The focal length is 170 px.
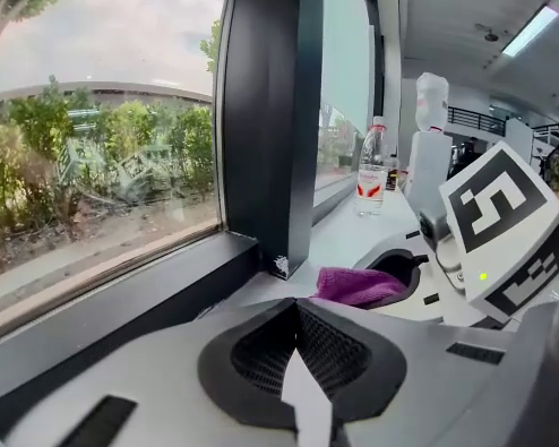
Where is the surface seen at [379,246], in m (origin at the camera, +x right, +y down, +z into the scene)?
(0.107, 0.025, 0.166)

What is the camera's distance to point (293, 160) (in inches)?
7.20

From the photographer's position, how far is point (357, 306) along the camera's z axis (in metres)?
0.14

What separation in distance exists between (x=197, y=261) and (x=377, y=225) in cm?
45.4

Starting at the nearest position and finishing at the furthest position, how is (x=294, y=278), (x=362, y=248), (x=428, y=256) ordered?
(x=428, y=256) → (x=294, y=278) → (x=362, y=248)

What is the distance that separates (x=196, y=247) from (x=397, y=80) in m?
3.12

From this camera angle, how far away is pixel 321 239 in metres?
0.37

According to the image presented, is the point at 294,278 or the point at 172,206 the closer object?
the point at 172,206

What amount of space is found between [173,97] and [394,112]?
9.208ft

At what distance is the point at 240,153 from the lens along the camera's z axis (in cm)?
21.3

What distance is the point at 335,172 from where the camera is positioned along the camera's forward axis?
0.78 m

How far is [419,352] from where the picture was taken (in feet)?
0.13

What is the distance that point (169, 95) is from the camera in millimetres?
165

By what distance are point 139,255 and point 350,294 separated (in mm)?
242

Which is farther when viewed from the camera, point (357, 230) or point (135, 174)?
point (357, 230)

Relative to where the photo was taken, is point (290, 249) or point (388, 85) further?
point (388, 85)

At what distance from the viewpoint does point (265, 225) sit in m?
0.23

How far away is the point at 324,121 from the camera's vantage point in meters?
0.56

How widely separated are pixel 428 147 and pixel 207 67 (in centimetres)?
150.0

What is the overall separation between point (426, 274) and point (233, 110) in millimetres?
276

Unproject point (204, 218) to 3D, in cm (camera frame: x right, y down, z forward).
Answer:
(-11.8, -0.7, 26.0)

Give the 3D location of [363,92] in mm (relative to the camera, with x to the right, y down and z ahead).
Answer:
(678, -1080, 1085)

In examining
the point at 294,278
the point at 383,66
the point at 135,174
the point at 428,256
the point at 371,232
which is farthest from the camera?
the point at 383,66
